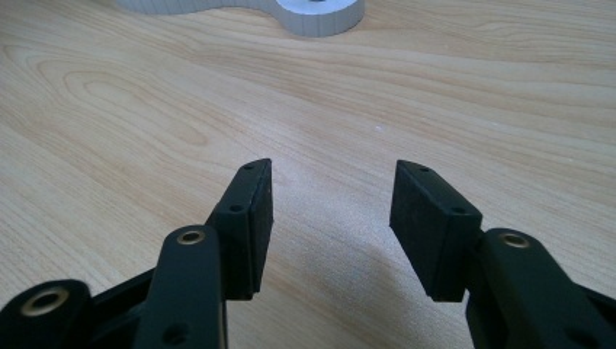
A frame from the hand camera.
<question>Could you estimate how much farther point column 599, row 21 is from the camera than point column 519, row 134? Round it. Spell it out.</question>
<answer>Four centimetres.</answer>
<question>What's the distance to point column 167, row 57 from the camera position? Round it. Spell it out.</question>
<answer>Twenty centimetres.</answer>
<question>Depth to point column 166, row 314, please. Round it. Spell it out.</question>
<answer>Five centimetres.</answer>
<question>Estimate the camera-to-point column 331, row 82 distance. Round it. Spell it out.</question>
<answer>Eighteen centimetres.</answer>
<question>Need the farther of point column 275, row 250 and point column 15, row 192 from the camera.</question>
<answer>Point column 15, row 192.</answer>
